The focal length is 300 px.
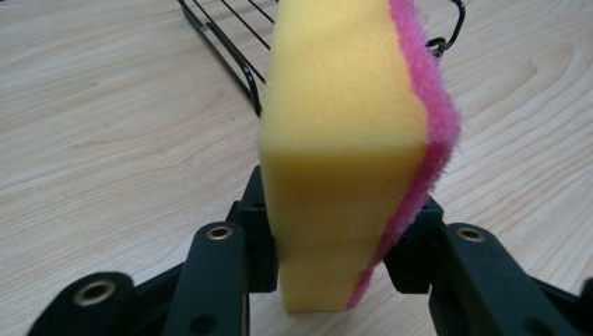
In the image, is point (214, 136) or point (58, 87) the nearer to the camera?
point (214, 136)

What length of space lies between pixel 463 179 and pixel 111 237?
19.3 centimetres

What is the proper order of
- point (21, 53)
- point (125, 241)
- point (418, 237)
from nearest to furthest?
point (418, 237)
point (125, 241)
point (21, 53)

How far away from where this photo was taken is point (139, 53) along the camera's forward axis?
242mm

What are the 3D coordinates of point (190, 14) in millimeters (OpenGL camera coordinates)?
(-91, 133, -263)

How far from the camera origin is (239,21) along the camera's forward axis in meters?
0.273

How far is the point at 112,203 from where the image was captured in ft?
0.530

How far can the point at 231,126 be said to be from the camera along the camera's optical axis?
19.6cm

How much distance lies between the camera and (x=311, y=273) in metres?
0.076

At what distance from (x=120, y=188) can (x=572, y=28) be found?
0.387m

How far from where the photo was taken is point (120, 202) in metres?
0.162

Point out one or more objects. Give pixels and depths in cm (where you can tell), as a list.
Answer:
- wire rack [225, 48]
- sponge [343, 140]: 3.8 cm

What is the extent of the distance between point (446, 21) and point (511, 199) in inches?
7.45

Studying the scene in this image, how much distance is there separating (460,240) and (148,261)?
0.440 feet

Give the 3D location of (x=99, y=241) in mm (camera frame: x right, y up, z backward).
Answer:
(-97, -37, -149)

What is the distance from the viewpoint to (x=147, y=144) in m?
0.186

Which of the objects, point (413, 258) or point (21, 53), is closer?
point (413, 258)

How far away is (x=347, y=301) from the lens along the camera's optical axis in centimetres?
9.6
